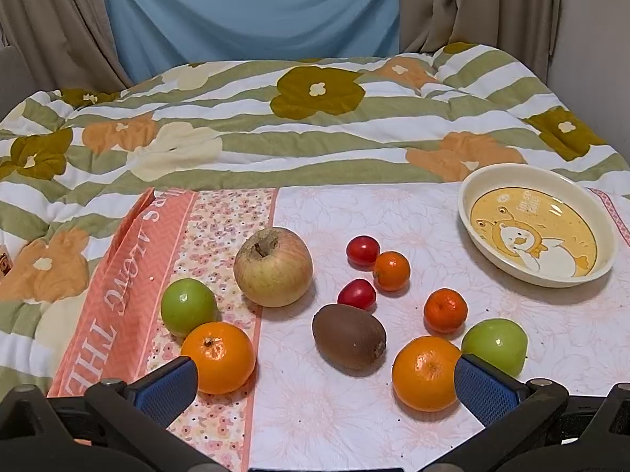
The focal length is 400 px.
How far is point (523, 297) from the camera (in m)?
0.36
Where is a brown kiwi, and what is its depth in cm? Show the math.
Pixel: (349, 335)
Edge pixels: (312, 327), (384, 346)
Size in pixels = √((384 − 312)² + (346 − 327)²) = 74 px
Physical size ≈ 6.1 cm
Distance from the camera = focal length × physical size / size in pixels = 400 × 6.1 / 74 = 33.0 cm
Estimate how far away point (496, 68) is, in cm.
105.0
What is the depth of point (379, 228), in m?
0.44
